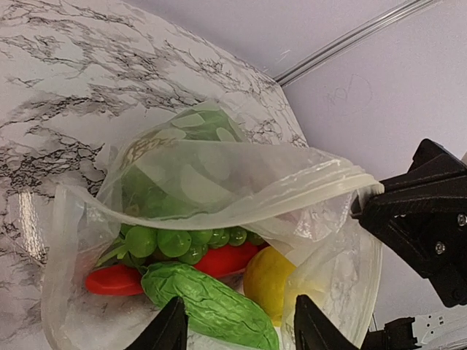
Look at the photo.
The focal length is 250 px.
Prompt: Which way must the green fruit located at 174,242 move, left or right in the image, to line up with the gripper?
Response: Right.

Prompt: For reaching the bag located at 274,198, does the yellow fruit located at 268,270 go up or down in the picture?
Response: Up.

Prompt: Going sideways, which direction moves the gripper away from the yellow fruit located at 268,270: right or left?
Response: Left.

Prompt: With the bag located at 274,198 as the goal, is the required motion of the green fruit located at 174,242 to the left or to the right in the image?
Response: Right.

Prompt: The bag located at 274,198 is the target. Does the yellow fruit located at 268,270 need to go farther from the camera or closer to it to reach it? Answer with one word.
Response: Closer.

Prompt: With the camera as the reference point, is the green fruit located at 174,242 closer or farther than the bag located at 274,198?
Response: Farther.

